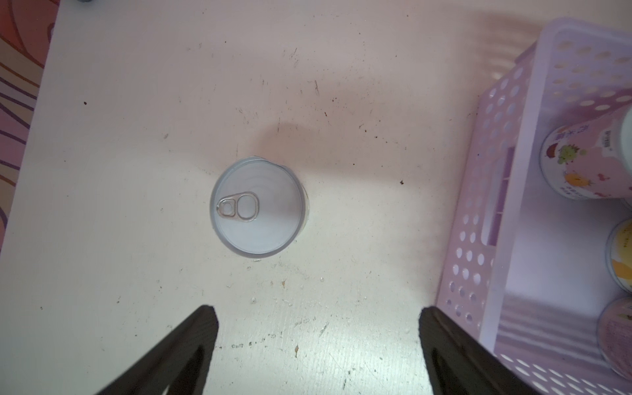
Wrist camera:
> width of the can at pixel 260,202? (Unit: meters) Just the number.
0.075
